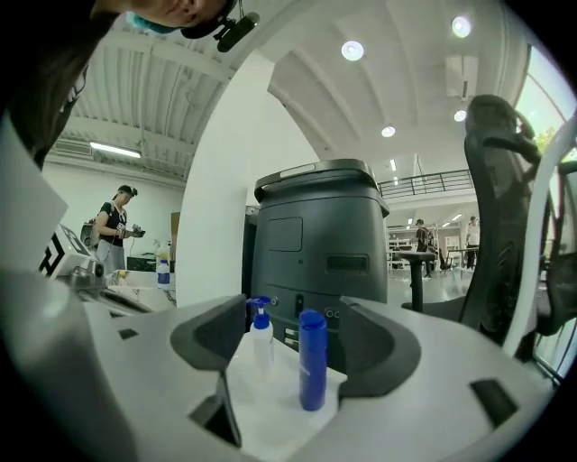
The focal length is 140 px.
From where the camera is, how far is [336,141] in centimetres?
489.3

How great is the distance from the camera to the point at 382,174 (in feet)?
15.57

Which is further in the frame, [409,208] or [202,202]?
[409,208]

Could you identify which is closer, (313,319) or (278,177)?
(313,319)

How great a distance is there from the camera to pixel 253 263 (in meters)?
0.59

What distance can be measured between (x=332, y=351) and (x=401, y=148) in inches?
246.99

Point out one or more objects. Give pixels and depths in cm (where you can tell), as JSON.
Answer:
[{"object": "pump bottle", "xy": [260, 342], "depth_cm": 19.6}, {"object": "blue bottle", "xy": [313, 373]}]

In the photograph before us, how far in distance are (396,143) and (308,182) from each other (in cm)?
588.7

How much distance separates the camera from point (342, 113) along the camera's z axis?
368.6 cm

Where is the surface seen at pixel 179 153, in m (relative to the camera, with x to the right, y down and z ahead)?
(-2.460, -1.689, 2.296)

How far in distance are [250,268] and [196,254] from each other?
28.7 cm

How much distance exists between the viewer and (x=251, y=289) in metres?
0.60

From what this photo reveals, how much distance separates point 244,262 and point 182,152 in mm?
2898

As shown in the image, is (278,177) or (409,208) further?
(409,208)

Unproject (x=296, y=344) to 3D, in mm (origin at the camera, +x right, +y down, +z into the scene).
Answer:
(20, 405, 399)

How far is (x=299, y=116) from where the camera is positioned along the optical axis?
160.10 inches

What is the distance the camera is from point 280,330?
1.440 feet

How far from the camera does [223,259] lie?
0.49 metres
